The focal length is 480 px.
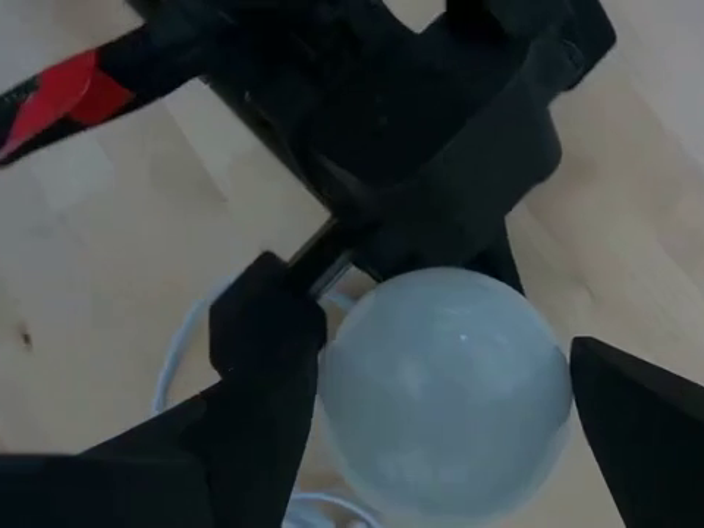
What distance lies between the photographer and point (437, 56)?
0.112 meters

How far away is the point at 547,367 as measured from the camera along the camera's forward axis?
0.323ft

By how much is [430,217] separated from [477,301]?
0.024 m

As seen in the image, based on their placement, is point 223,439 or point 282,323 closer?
point 223,439

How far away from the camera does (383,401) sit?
10.0 cm

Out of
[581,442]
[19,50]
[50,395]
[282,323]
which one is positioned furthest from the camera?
[19,50]

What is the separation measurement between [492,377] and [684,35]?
25.4 cm

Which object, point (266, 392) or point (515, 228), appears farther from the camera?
point (515, 228)

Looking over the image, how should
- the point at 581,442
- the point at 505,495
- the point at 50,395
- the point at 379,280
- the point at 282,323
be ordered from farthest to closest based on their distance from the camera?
1. the point at 50,395
2. the point at 581,442
3. the point at 379,280
4. the point at 282,323
5. the point at 505,495

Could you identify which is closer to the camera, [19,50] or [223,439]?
[223,439]

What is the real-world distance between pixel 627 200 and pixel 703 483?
8.11 inches

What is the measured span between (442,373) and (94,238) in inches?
9.76

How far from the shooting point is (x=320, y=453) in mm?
244

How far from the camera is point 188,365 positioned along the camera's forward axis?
0.261m

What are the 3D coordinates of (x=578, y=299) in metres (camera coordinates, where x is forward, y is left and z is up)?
(0.230, -0.115, -0.018)

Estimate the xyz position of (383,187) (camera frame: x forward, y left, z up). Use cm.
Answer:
(10.8, -0.7, 1.7)

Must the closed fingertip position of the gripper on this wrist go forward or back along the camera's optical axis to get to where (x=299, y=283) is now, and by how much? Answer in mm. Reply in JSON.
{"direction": "forward", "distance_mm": 57}

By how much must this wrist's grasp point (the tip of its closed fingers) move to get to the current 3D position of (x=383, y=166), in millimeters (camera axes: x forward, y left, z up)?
(2, 14, 41)

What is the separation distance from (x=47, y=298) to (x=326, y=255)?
0.196 meters

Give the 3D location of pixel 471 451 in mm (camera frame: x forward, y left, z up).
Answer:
(95, -25, -38)

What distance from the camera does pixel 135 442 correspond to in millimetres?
63

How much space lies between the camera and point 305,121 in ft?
0.445

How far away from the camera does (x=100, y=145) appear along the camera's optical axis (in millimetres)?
289

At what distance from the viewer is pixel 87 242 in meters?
0.282

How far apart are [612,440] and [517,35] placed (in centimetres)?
8.5

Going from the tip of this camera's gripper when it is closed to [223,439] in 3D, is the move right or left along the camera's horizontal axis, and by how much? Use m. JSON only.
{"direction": "left", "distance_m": 0.038}

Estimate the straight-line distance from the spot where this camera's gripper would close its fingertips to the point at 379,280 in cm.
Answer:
7.4
